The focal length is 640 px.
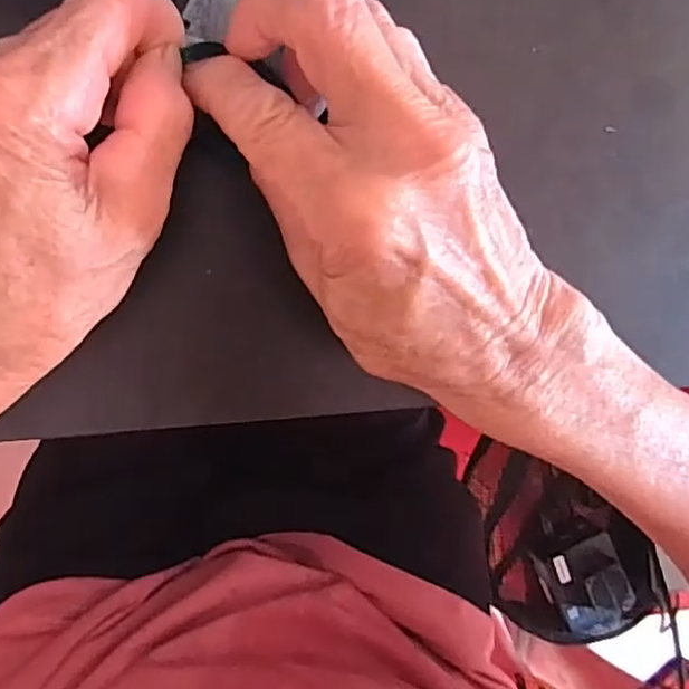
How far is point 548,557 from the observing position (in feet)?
2.346

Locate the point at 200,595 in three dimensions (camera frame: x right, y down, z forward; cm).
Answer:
(-8.1, 13.4, 37.7)

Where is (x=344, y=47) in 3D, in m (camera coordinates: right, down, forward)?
(0.000, -0.075, 0.152)

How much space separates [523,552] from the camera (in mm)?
742

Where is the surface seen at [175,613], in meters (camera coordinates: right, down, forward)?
(-0.093, 0.140, 0.369)

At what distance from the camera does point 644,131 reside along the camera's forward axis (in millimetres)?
257

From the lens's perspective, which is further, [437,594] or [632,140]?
[437,594]

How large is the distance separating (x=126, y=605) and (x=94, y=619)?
1.8 centimetres

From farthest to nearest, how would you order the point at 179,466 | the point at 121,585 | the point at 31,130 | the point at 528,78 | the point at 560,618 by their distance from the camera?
the point at 560,618, the point at 179,466, the point at 121,585, the point at 528,78, the point at 31,130

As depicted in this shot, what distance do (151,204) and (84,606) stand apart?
29.5cm

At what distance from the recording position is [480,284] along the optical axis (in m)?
0.183

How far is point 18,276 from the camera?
152 millimetres

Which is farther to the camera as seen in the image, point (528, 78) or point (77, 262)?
point (528, 78)

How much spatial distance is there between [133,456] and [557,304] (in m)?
0.311

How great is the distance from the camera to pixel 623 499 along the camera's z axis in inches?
8.93

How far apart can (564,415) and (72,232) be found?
153 millimetres

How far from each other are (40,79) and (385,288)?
0.101 meters

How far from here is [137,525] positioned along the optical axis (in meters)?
0.424

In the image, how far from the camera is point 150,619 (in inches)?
14.44

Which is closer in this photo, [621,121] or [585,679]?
[621,121]

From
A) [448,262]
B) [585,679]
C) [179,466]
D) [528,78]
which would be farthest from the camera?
[585,679]

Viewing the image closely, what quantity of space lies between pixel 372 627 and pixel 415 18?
314 mm

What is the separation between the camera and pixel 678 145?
0.861 ft
